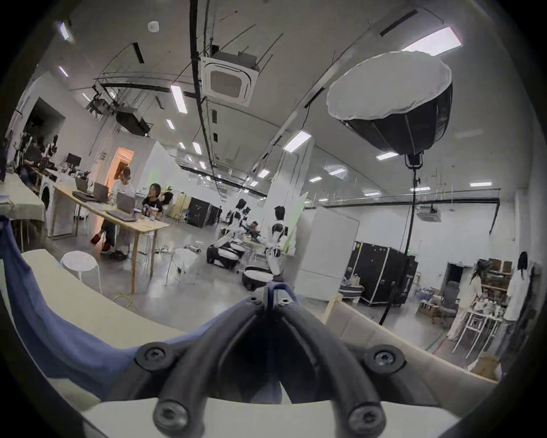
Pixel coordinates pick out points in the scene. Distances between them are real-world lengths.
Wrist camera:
(1) So how far is point [280, 168] from point [227, 83]? Reply in plain English.
Solution: Looks like 3.92 m.
(2) Between point [224, 124] and point [395, 300], which is further from where the shot was taken? Reply in plain English.
Solution: That's point [224, 124].
(3) please estimate depth for point [280, 168]
Reply in plain English.
Solution: It's 5.85 m away.
(4) What is the Euclidean distance between point [191, 240] and point [222, 255]? Reply in plain English.
Solution: It's about 1.92 m.
(5) How far is point [191, 240] from me, looking through this camera? Reply in plain English.
Solution: It's roughly 4.45 m from the lens.
(6) Checking: how far is point [227, 83] from my camera right now? Reply in plain English.
Solution: Somewhere near 2.10 m.
(7) Looking at this photo, what's the depth of point [212, 133]? Reply in plain English.
Solution: 7.19 m, roughly.
